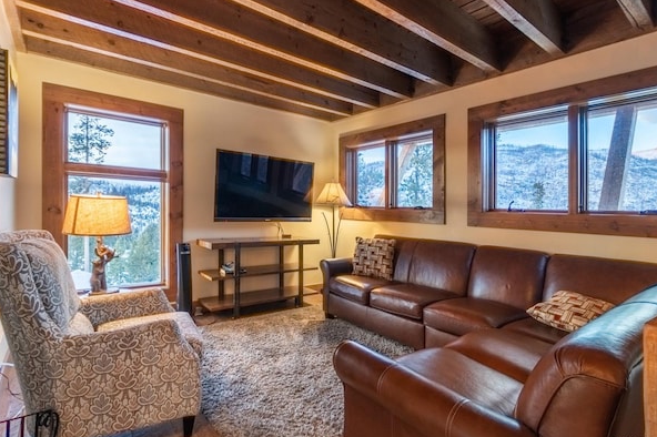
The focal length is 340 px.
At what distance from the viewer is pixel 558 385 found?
0.88m

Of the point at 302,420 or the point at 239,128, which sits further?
the point at 239,128

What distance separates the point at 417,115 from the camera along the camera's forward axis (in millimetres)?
3910

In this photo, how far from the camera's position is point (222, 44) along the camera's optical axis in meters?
2.89

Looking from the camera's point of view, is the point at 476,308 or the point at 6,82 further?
the point at 476,308

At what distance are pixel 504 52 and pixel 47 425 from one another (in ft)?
13.1

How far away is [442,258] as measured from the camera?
3.27 meters

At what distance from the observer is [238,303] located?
3660 mm

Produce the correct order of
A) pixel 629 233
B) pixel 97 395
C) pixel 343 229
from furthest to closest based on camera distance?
1. pixel 343 229
2. pixel 629 233
3. pixel 97 395

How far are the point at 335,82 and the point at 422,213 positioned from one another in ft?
5.74

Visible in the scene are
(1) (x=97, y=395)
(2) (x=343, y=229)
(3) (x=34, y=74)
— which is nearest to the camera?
(1) (x=97, y=395)

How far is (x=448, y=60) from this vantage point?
3456mm

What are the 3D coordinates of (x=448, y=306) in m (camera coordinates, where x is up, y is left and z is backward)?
(-0.67, -0.92, -2.61)

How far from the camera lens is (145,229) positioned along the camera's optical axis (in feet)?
11.7

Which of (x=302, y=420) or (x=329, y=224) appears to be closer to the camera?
(x=302, y=420)

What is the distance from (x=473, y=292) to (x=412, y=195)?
148cm

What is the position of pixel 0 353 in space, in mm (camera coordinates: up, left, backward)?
(-938, 2281, -2392)

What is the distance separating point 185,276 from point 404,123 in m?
2.93

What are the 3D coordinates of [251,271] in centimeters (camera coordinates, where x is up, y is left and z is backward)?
(-60, 88, -390)

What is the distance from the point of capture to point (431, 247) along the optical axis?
342 centimetres

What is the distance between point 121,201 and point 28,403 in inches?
53.5

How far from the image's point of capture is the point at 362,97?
13.4 ft

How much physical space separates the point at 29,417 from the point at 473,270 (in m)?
3.04
